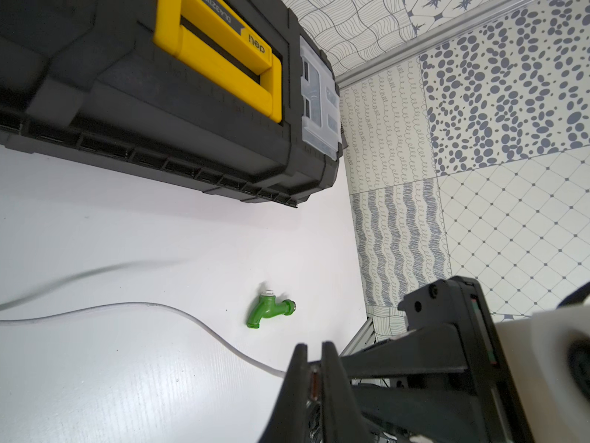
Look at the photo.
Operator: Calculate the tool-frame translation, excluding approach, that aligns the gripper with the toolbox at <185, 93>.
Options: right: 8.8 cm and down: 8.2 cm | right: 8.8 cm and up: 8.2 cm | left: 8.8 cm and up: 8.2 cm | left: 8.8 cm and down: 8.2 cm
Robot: left: 8.8 cm and up: 8.2 cm
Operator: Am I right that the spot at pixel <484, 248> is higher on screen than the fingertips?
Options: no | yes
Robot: yes
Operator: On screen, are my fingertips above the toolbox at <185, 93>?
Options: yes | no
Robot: no
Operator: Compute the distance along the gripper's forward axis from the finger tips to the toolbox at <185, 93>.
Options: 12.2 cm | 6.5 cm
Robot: 12.2 cm
